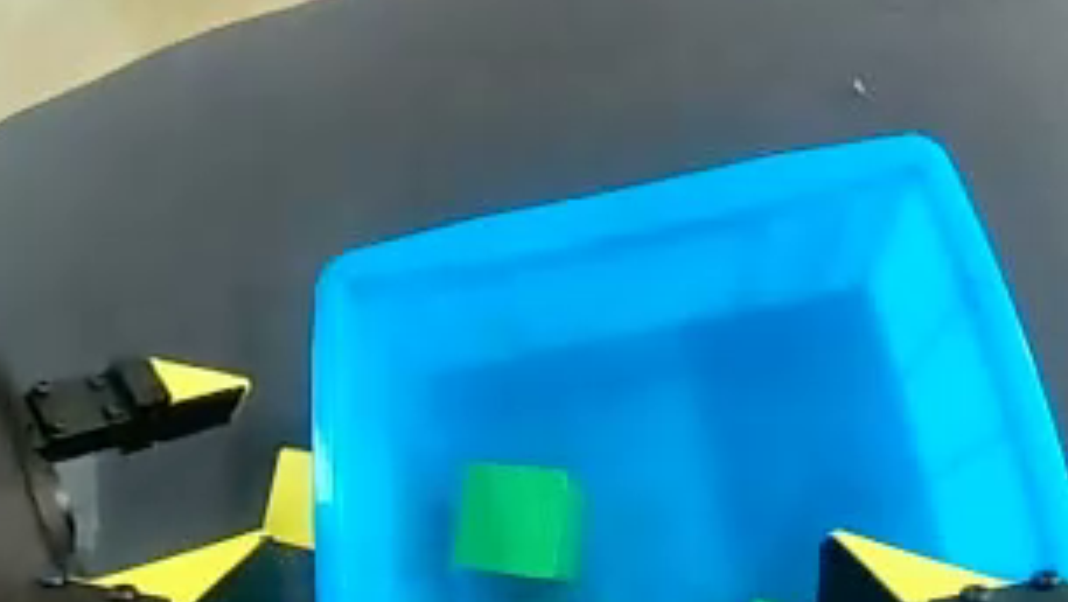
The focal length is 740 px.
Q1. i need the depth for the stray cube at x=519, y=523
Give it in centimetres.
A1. The stray cube at x=519, y=523 sits about 18.9 centimetres away.

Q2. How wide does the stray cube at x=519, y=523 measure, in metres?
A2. It's about 0.032 metres across.

